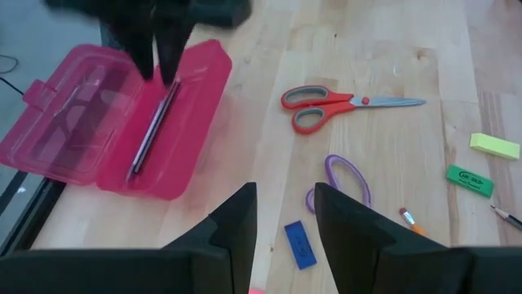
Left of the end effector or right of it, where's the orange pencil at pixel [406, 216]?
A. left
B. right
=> B. right
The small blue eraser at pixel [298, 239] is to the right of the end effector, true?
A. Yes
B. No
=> A. Yes
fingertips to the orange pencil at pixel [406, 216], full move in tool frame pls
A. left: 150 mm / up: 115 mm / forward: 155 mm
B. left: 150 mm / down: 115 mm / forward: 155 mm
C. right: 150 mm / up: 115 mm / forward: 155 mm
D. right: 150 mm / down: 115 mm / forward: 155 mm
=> D. right: 150 mm / down: 115 mm / forward: 155 mm
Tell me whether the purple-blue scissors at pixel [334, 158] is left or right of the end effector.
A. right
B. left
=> A. right
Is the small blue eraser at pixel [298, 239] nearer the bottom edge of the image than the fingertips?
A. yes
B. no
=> A. yes
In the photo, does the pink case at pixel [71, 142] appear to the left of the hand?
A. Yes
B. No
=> A. Yes
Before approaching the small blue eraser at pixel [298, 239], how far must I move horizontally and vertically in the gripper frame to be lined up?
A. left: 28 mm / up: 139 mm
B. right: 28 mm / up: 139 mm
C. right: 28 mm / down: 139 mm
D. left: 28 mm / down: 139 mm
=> C. right: 28 mm / down: 139 mm
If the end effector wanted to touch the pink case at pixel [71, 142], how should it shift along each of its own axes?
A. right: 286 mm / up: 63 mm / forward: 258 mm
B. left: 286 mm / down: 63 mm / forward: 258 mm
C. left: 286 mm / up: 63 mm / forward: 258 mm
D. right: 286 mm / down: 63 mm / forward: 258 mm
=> B. left: 286 mm / down: 63 mm / forward: 258 mm
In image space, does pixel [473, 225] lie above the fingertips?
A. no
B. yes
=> A. no
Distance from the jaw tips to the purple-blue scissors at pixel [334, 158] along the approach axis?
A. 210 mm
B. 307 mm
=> A. 210 mm
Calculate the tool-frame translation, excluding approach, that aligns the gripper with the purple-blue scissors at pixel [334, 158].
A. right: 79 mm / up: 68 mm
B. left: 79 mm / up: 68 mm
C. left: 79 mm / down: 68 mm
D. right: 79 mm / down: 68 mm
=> D. right: 79 mm / down: 68 mm
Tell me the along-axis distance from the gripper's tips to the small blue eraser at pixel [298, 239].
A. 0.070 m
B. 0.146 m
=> B. 0.146 m
